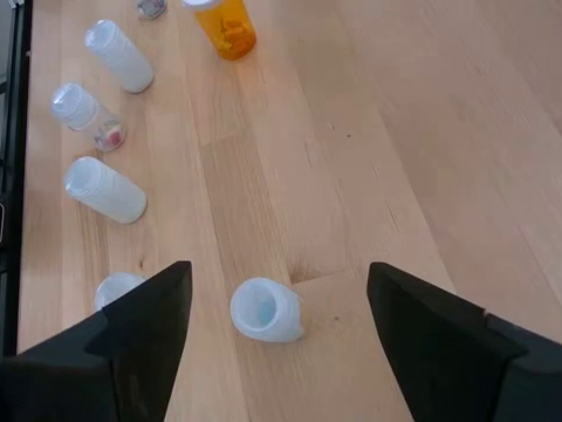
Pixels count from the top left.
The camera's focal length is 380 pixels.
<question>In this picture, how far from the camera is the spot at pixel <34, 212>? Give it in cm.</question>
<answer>33.8</answer>
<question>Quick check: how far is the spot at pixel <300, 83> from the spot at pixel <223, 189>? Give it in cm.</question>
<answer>10.7</answer>
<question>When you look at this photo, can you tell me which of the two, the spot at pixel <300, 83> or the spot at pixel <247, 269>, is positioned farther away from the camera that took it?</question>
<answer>spot at pixel <300, 83></answer>
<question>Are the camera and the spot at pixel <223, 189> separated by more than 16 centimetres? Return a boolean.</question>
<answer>true</answer>
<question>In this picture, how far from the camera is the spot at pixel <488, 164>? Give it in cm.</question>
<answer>25.5</answer>
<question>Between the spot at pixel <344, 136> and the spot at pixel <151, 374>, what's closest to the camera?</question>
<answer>spot at pixel <151, 374></answer>
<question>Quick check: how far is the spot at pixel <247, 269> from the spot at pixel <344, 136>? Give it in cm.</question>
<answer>12.0</answer>
